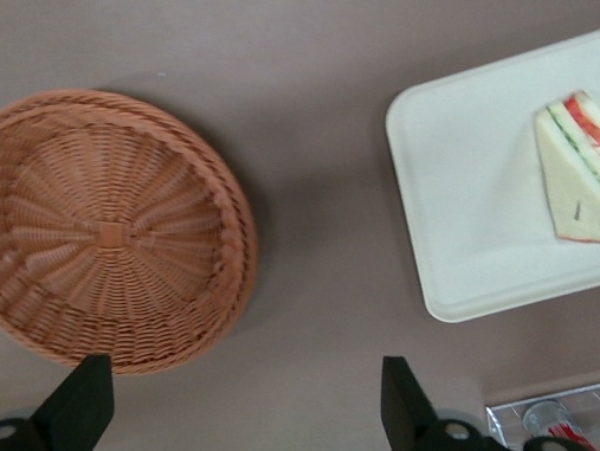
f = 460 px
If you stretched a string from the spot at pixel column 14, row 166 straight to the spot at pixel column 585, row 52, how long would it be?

546 millimetres

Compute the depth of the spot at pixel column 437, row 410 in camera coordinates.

584 millimetres

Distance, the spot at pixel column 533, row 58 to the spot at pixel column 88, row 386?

451 millimetres

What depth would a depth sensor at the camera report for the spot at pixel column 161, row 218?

457 millimetres

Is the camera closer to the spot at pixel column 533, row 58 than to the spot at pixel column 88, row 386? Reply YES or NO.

NO

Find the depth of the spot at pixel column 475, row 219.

485 millimetres

